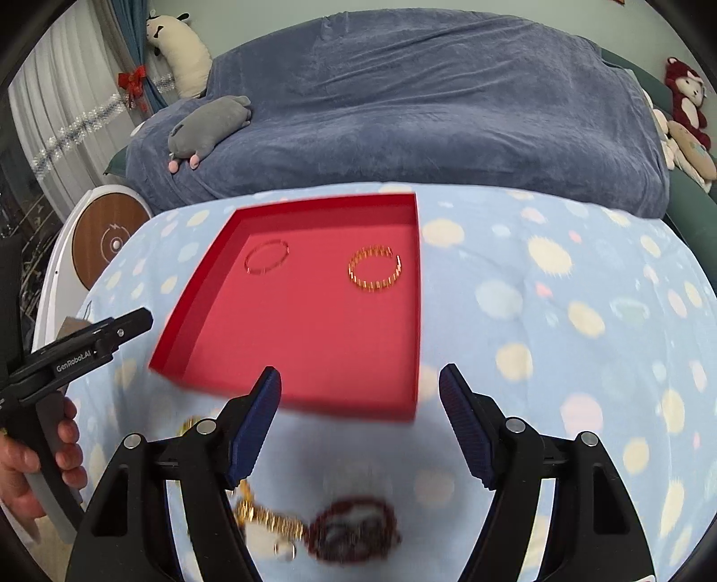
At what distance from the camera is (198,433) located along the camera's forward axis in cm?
6.8

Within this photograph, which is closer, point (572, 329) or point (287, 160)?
point (572, 329)

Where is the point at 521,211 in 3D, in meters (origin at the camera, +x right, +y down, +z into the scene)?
(0.228, -0.127, 0.330)

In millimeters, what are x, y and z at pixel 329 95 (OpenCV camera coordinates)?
(-130, -870, 930)

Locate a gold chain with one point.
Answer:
[264, 515]

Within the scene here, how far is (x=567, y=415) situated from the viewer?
167mm

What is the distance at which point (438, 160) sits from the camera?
70.4 cm

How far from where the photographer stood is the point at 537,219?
31.6cm

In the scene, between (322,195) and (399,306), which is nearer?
(399,306)

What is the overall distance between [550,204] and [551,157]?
47.6 centimetres

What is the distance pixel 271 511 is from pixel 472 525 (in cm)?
14.9

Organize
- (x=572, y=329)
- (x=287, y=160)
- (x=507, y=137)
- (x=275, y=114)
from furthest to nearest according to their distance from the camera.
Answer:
(x=275, y=114)
(x=287, y=160)
(x=507, y=137)
(x=572, y=329)

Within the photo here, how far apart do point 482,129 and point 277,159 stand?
0.652 m

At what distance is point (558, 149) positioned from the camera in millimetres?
586

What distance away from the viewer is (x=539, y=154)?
60.9 centimetres

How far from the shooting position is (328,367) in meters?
0.234

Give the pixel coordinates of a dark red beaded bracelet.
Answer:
(353, 526)

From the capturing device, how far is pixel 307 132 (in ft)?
2.620

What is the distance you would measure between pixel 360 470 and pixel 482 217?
1.066 feet
